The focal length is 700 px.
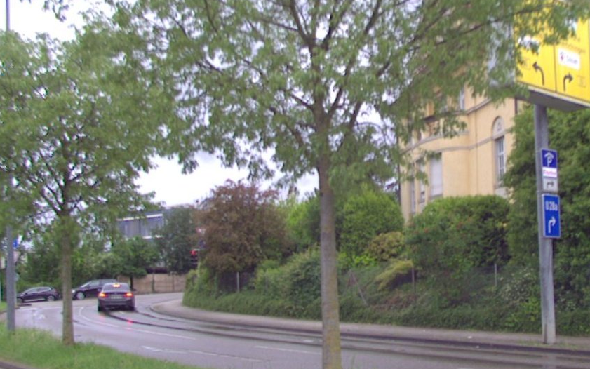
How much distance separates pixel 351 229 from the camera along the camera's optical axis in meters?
27.3

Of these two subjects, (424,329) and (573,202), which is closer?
(573,202)

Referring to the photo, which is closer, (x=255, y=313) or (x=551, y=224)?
(x=551, y=224)

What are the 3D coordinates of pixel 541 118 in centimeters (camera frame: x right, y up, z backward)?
(538, 140, -1507)

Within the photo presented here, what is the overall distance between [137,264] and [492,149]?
51580mm

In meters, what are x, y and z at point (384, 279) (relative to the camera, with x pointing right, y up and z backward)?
(3.01, -3.09, -23.03)

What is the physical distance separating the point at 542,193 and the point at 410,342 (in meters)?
4.81

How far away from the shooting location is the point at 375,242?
1043 inches

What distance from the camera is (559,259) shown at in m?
16.4

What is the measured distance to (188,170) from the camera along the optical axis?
788cm

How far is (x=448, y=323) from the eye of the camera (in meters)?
18.6

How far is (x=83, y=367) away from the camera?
1100cm

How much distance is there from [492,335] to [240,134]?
34.9 ft

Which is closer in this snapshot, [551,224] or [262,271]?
[551,224]

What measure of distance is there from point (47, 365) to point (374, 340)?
341 inches

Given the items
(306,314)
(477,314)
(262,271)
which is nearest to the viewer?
(477,314)

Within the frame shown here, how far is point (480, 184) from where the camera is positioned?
28.2 meters

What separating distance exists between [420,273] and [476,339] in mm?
3868

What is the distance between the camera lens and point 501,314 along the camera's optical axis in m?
17.2

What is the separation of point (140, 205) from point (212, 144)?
147 inches

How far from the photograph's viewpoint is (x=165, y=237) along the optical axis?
69.6 meters

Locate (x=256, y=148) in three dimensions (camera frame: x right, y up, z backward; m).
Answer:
(-0.46, 0.42, -8.92)

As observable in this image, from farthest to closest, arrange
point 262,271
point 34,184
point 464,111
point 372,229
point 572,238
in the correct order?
1. point 262,271
2. point 372,229
3. point 572,238
4. point 34,184
5. point 464,111
